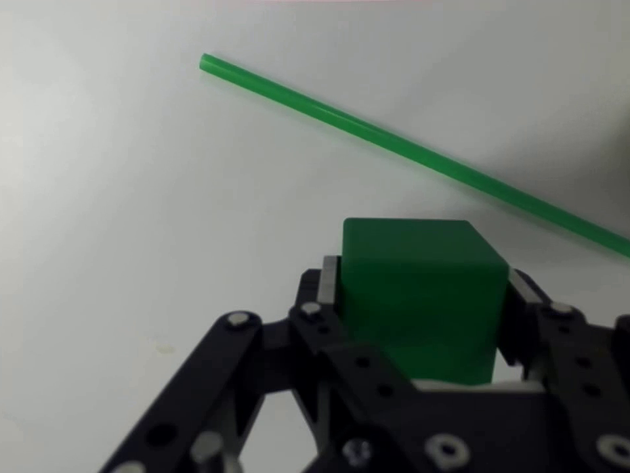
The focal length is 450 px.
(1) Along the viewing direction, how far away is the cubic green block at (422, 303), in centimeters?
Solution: 14.7
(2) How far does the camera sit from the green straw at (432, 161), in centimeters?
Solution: 22.1
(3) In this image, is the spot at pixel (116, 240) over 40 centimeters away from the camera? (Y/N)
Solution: N
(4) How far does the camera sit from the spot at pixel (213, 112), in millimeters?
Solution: 229
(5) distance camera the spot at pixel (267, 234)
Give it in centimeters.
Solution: 25.4
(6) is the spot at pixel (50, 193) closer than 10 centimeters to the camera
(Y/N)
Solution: N
